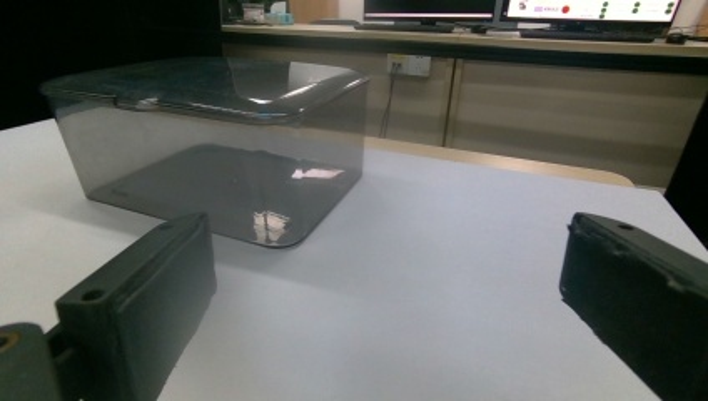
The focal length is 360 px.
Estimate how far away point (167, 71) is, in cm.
32.7
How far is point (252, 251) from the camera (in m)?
0.265
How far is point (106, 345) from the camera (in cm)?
5.6
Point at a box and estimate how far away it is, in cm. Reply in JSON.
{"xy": [212, 146], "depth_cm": 23.9}
